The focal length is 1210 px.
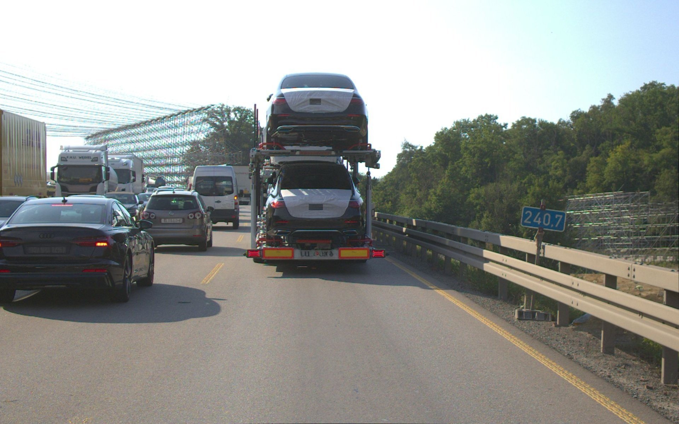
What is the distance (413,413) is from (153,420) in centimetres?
181

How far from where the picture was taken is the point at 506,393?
31.2 ft

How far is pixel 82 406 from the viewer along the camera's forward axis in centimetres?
862

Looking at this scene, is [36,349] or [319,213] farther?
[319,213]

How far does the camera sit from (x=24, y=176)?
37711mm

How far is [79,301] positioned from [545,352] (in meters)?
7.55

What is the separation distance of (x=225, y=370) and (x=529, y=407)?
291cm

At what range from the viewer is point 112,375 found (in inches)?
400

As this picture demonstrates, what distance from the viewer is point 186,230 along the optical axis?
99.7ft

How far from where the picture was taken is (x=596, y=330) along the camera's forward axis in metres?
14.0

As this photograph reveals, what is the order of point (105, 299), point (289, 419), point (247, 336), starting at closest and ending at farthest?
1. point (289, 419)
2. point (247, 336)
3. point (105, 299)

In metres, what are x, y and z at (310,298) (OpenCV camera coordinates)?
(-0.38, 1.29, 17.29)

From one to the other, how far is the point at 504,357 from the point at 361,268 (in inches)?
503

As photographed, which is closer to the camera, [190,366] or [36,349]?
[190,366]

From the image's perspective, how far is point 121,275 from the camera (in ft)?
49.0

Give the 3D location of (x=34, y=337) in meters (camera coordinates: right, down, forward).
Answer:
(-3.16, 1.35, 12.67)

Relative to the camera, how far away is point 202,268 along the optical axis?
2382 centimetres

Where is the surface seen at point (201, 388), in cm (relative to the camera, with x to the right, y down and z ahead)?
(-106, 140, 947)

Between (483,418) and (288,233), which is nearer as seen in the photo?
(483,418)

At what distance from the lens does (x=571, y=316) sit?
46.3ft

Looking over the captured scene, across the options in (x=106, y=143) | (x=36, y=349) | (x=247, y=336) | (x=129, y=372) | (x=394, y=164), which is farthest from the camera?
(x=106, y=143)

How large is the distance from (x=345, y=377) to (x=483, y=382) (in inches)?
45.2

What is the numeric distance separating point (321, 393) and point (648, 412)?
2.43m
